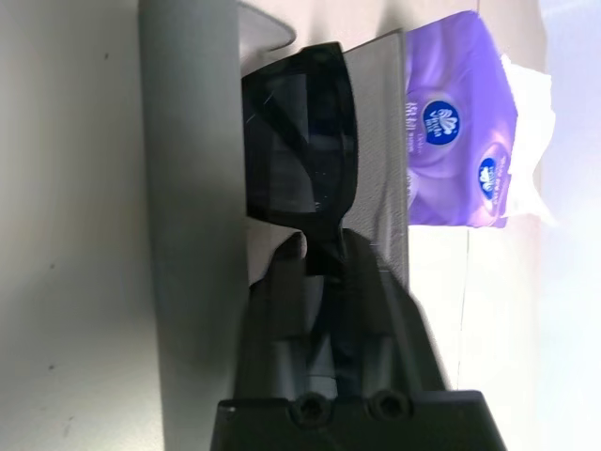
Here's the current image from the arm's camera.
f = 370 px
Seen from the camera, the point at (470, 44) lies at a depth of 0.206 m.
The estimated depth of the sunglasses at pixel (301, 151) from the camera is 0.126 m.
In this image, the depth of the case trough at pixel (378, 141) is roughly 0.164 m.
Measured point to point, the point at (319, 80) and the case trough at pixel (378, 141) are 0.051 m apart.
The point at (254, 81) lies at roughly 0.131 m from the camera.
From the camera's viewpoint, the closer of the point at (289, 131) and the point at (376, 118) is the point at (289, 131).
